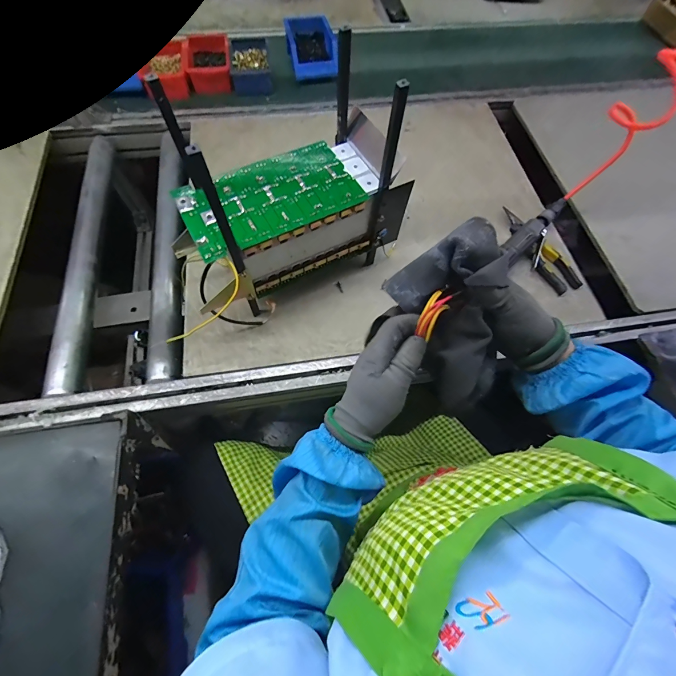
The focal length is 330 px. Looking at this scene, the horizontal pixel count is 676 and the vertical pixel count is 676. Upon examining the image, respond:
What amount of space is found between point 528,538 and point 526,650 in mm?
63

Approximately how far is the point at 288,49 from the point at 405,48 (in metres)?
0.33

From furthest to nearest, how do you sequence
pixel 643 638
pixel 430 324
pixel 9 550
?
pixel 9 550
pixel 430 324
pixel 643 638

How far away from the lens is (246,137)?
0.72 m

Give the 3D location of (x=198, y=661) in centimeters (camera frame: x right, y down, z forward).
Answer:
(-9.9, 23.0, 23.4)

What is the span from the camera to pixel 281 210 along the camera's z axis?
42.0cm

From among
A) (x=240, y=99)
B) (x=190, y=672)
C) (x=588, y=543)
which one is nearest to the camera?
(x=588, y=543)

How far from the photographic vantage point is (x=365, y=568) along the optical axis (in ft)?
0.78

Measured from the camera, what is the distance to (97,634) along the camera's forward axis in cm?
35.3

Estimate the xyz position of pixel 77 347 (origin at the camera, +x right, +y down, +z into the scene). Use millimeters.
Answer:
(-422, 15, 532)

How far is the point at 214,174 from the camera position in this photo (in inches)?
25.44

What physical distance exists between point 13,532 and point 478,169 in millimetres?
983

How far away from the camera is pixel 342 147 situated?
48.0 centimetres

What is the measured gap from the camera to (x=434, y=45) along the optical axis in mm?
910

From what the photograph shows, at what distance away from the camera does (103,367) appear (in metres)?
0.96

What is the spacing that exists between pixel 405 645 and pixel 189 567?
728 mm

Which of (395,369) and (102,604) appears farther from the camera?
(102,604)

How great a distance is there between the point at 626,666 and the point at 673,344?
0.62 meters

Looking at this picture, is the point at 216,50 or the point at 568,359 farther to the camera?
the point at 216,50

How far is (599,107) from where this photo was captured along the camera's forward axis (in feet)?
2.60

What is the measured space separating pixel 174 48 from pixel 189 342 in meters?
0.75

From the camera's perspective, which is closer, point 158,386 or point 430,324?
point 430,324

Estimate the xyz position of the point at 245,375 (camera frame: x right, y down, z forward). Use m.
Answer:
(-0.140, 0.057, 0.496)
